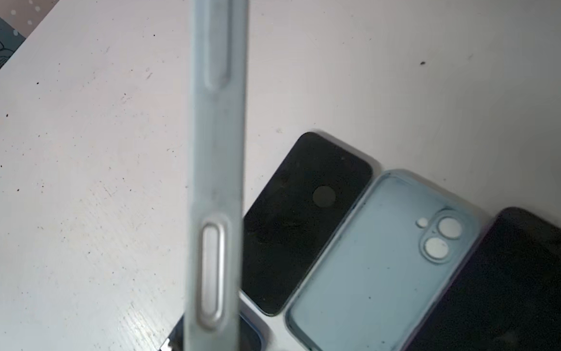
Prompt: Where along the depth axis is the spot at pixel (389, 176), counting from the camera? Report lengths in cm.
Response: Somewhere near 30 cm.

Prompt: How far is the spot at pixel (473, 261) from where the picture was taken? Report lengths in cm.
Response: 26 cm, roughly.

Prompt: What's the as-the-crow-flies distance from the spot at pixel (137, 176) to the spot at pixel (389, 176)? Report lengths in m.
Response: They're about 0.25 m apart.

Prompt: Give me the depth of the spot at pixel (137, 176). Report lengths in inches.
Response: Maybe 14 in.

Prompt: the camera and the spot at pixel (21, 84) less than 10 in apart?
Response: no

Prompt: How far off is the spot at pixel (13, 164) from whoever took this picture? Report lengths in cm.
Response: The spot at pixel (13, 164) sits about 39 cm away.

